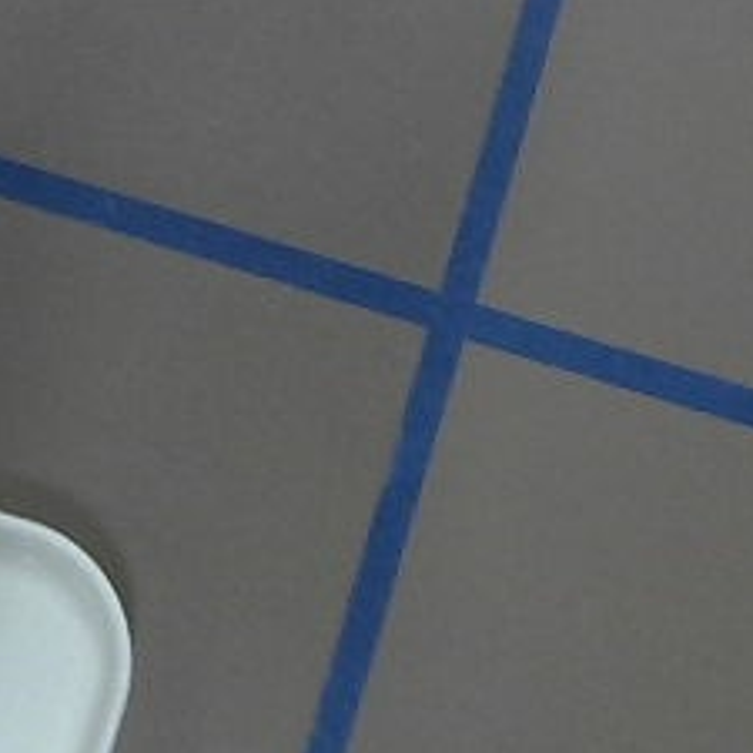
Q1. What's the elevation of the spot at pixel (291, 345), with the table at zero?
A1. Its height is 0.0 cm.

